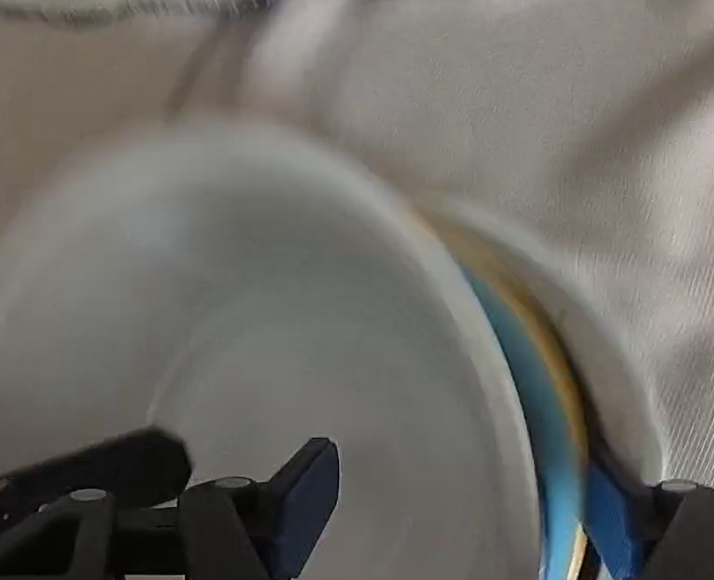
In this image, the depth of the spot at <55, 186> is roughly 14.6in.
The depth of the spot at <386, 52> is 11.6in.
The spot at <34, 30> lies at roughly 16.9in from the camera.
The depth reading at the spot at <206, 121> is 13.3in.
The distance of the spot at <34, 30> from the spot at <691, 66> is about 17.5in.
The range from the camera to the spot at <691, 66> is 8.9in.
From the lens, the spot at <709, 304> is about 8.0in away.
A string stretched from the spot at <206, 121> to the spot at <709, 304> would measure 10.3in.
